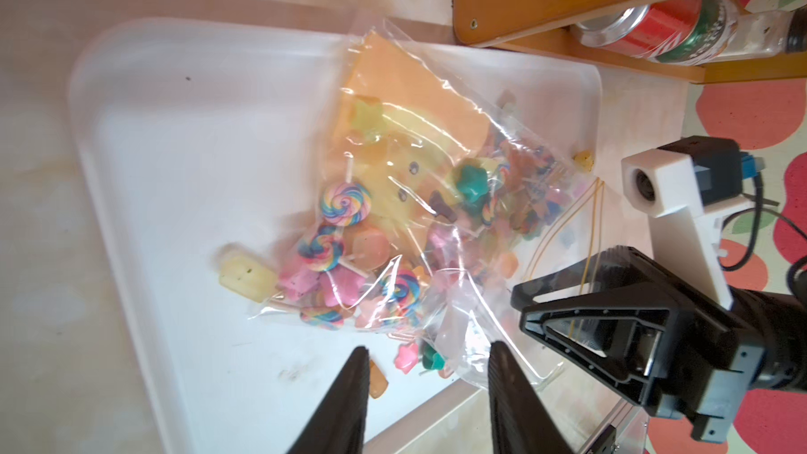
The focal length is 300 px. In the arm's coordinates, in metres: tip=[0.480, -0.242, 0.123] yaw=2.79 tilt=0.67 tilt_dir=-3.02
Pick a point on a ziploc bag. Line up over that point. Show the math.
Ziploc bag: at (445, 190)
Where the gripper would land: (337, 267)
Error right in the picture ≈ 0.077 m
Error up in the picture ≈ 0.029 m
Picture right, in the arm's axes = (cos(yaw), sin(yaw)) = (cos(2.79), sin(2.79)) = (-0.939, 0.344)
Picture up, in the arm's axes = (-sin(yaw), cos(yaw)) = (-0.344, -0.939)
Move = error right * picture right + error up * picture up = 0.077 * (-0.939, 0.344) + 0.029 * (-0.344, -0.939) = (-0.082, -0.001) m
Goal = tip + move = (0.480, -0.242) + (-0.082, -0.001) = (0.398, -0.243) m
Length of the move = sqrt((-0.082)^2 + (-0.001)^2) = 0.082 m
Lined up to begin with (within 0.02 m)? 0.082 >= 0.02, so no
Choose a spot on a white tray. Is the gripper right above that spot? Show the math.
White tray: at (200, 100)
Where the gripper would land: (337, 267)
Error right in the picture ≈ -0.050 m
Error up in the picture ≈ 0.079 m
Picture right, in the arm's axes = (cos(yaw), sin(yaw)) = (cos(2.79), sin(2.79)) = (-0.939, 0.344)
Picture up, in the arm's axes = (-sin(yaw), cos(yaw)) = (-0.344, -0.939)
Move = error right * picture right + error up * picture up = -0.050 * (-0.939, 0.344) + 0.079 * (-0.344, -0.939) = (0.020, -0.091) m
Goal = tip + move = (0.480, -0.242) + (0.020, -0.091) = (0.500, -0.333) m
Length of the move = sqrt(0.020^2 + (-0.091)^2) = 0.093 m
Lined up (within 0.02 m)? 0.093 >= 0.02, so no
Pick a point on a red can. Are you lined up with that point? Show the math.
Red can: at (642, 31)
Where the gripper would land: (337, 267)
Error right in the picture ≈ 0.217 m
Error up in the picture ≈ 0.131 m
Picture right, in the arm's axes = (cos(yaw), sin(yaw)) = (cos(2.79), sin(2.79)) = (-0.939, 0.344)
Picture up, in the arm's axes = (-sin(yaw), cos(yaw)) = (-0.344, -0.939)
Move = error right * picture right + error up * picture up = 0.217 * (-0.939, 0.344) + 0.131 * (-0.344, -0.939) = (-0.249, -0.048) m
Goal = tip + move = (0.480, -0.242) + (-0.249, -0.048) = (0.231, -0.290) m
Length of the move = sqrt((-0.249)^2 + (-0.048)^2) = 0.254 m
Lined up (within 0.02 m)? 0.254 >= 0.02, so no
